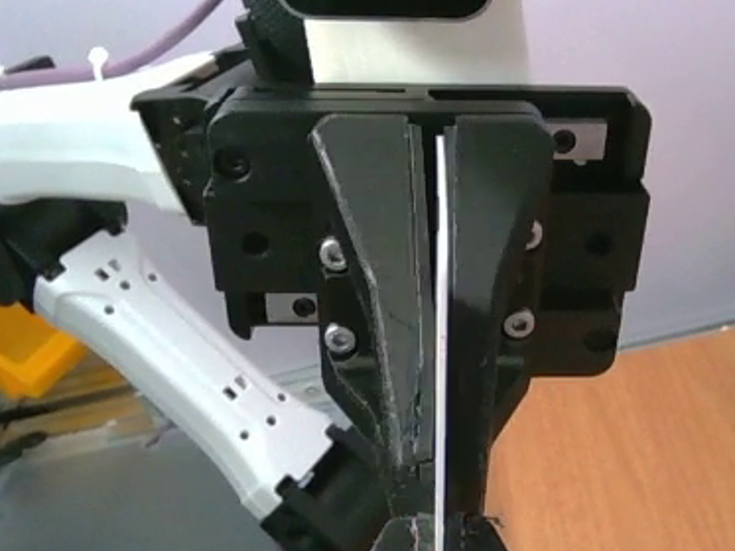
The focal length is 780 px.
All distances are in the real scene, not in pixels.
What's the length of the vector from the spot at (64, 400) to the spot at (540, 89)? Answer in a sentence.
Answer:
That's roughly 884 mm.
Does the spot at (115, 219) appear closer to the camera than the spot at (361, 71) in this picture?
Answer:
No.
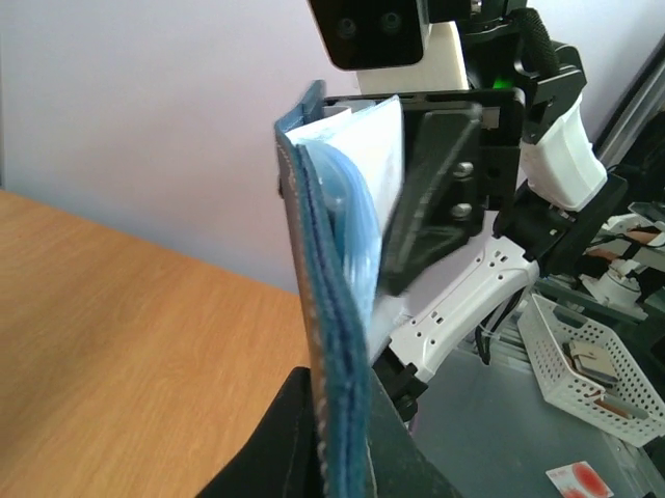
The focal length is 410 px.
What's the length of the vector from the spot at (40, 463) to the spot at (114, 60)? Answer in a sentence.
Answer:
That's roughly 583 mm.
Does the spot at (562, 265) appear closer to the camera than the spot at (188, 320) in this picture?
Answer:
Yes.
